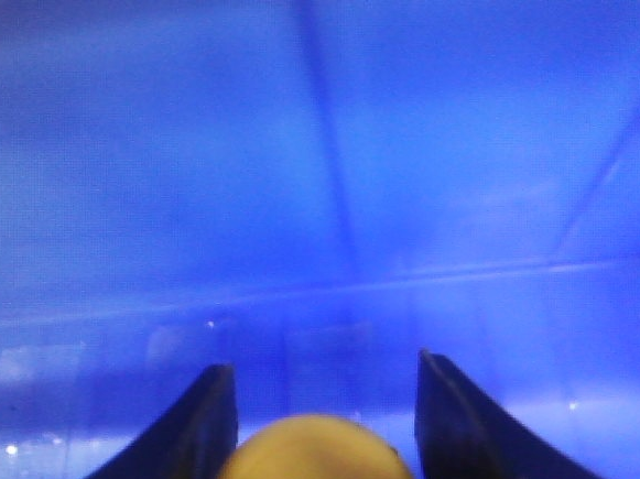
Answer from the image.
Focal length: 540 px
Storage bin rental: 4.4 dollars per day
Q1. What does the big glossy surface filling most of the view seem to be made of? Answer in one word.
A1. Plastic

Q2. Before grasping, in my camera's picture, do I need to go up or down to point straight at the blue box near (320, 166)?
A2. up

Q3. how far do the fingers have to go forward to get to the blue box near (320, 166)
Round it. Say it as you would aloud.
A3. three centimetres

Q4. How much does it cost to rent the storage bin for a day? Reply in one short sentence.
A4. It costs 4.4 dollars per day.

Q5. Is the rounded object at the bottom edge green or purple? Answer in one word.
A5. Yellow-orange

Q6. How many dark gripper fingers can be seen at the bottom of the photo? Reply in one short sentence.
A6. There are two dark gripper fingers.

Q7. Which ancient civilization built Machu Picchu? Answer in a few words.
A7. The Inca civilization

